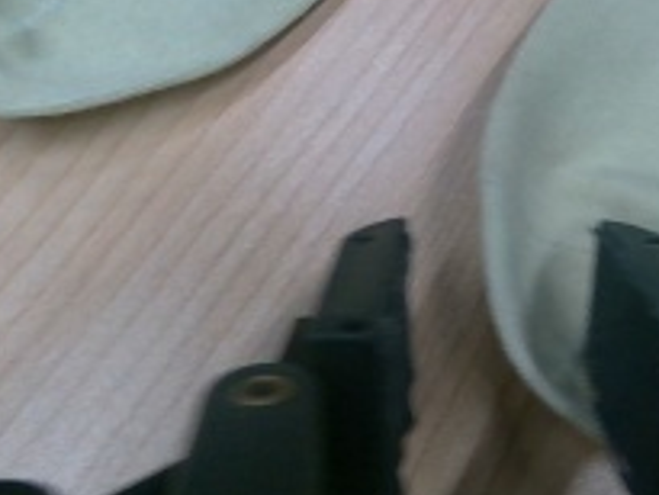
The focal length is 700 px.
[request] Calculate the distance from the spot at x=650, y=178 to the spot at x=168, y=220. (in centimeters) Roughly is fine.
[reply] 8 cm.
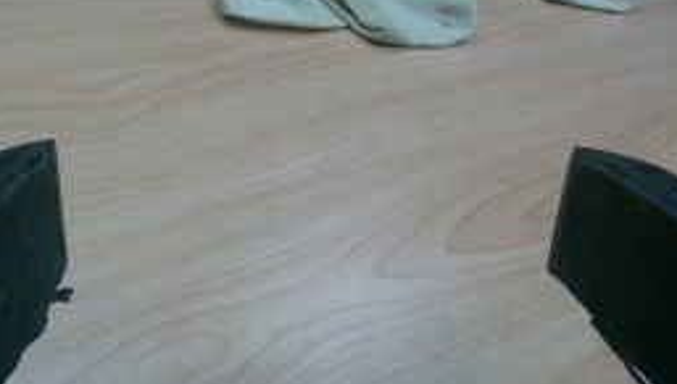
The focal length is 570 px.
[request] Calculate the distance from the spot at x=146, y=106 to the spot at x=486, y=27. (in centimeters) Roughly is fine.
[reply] 21 cm.
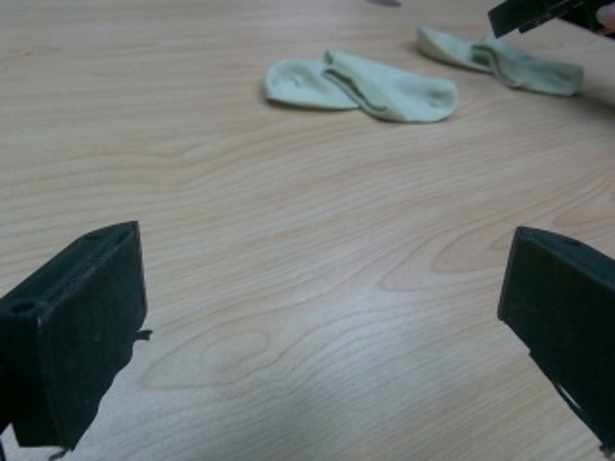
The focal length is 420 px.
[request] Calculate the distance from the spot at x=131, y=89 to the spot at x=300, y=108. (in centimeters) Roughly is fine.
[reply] 11 cm.
